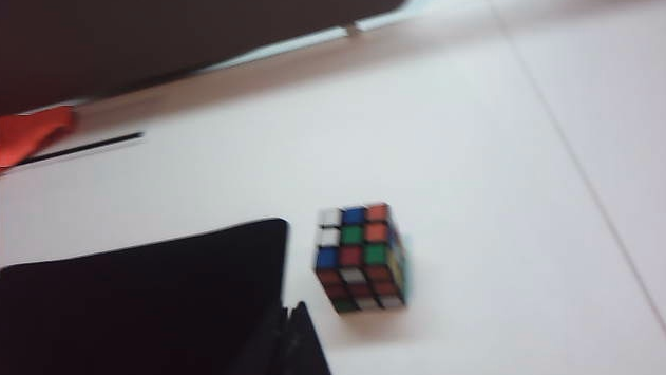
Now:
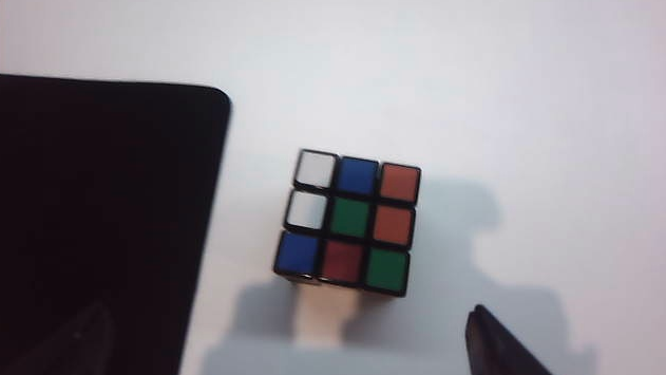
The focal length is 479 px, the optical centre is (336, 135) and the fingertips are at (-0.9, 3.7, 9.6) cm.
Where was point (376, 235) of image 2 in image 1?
[366, 238]
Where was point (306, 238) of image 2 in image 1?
[329, 250]
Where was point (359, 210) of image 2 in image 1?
[356, 230]
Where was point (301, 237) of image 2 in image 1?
[327, 250]
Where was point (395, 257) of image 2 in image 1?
[378, 247]
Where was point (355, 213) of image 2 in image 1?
[354, 231]
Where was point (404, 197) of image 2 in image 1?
[380, 218]
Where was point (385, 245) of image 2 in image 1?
[372, 243]
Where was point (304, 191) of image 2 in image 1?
[326, 229]
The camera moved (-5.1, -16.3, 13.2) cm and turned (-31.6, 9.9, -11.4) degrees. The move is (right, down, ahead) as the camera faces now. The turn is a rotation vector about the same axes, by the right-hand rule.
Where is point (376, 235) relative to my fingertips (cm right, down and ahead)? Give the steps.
Same point in image 1: (366, 238)
Lens distortion: small
Corrected for the turn = (366, 238) rotated by (31.6, -9.9, 11.4) degrees = (287, -38)
Disparity in y = -38 - 235 = -273 px
Pixels from centre = -38 - 135 = -173 px
Depth = (focal length * move down - pixels from centre * move ahead) / disparity = (479 * (-16.3) - (-173) * 13.2) / (-273) = (-7807.7 - (-2283.6)) / (-273) = -5524.1 / (-273) = 20.2 cm
Right of the camera = (x - centre x) * depth / focal length = (376 - 336) * 20.2 / 479 = 1.7 cm
Down from the camera = (y - centre y) * depth / focal length = (235 - 135) * 20.2 / 479 = 4.2 cm
From the fingertips = (right, down, depth) - fingertips = (1.7, 4.2, 20.2) - (-0.9, 3.7, 9.6) = (2.6, 0.5, 10.6) cm
Is that point where the fingertips would close? no
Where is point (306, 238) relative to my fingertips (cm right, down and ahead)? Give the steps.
Same point in image 1: (329, 250)
Lens distortion: small
Corrected for the turn = (329, 250) rotated by (31.6, -9.9, 11.4) degrees = (246, -34)
Disparity in y = -34 - 238 = -272 px
Pixels from centre = -34 - 135 = -169 px
Depth = (focal length * move down - pixels from centre * move ahead) / disparity = (479 * (-16.3) - (-169) * 13.2) / (-272) = (-7807.7 - (-2230.8)) / (-272) = -5576.9 / (-272) = 20.5 cm
Right of the camera = (x - centre x) * depth / focal length = (306 - 336) * 20.5 / 479 = -1.3 cm
Down from the camera = (y - centre y) * depth / focal length = (238 - 135) * 20.5 / 479 = 4.4 cm
From the fingertips = (right, down, depth) - fingertips = (-1.3, 4.4, 20.5) - (-0.9, 3.7, 9.6) = (-0.4, 0.7, 10.9) cm
Is that point where the fingertips would close? no
